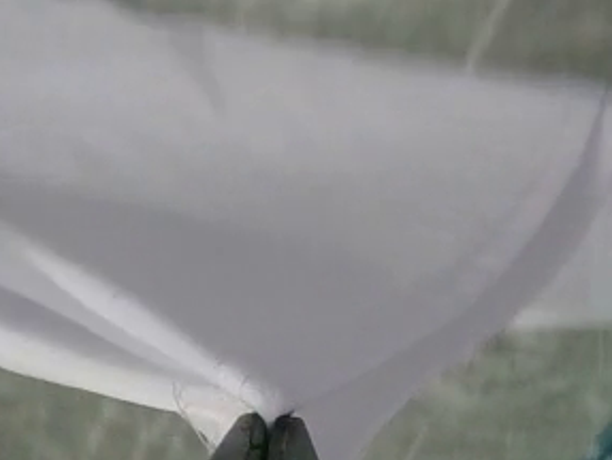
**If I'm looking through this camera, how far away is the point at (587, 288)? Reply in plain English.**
Measured from the camera, the point at (587, 288) is 36.8 cm away.

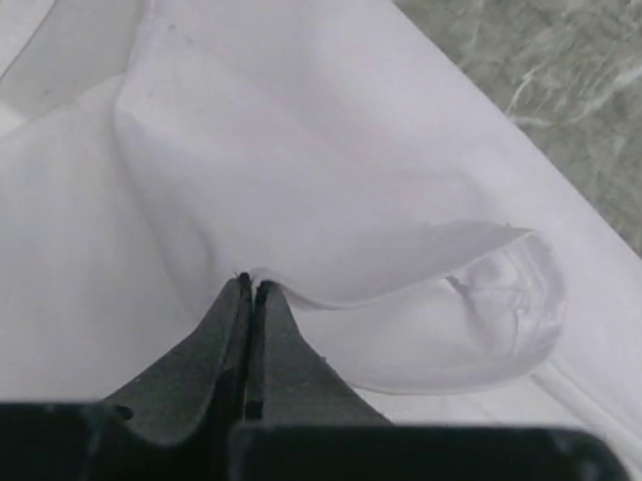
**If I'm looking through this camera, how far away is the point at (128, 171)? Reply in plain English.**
Measured from the camera, the point at (128, 171) is 24.0 cm away.

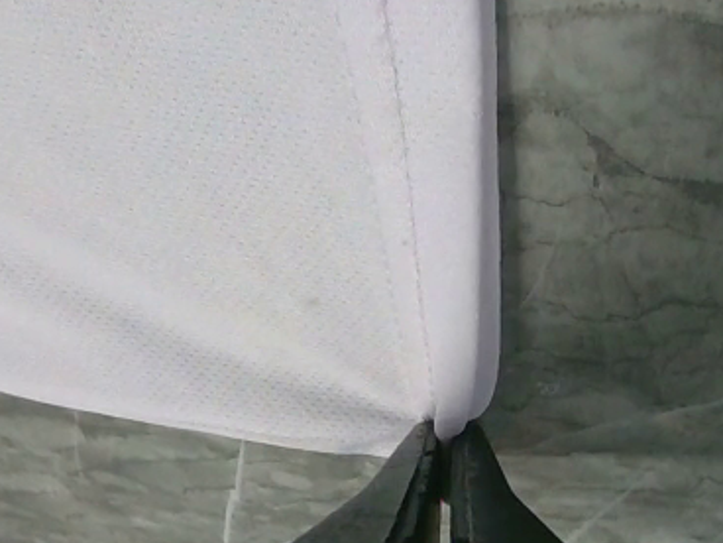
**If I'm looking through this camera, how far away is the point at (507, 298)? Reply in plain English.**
Measured from the camera, the point at (507, 298) is 12.0 cm away.

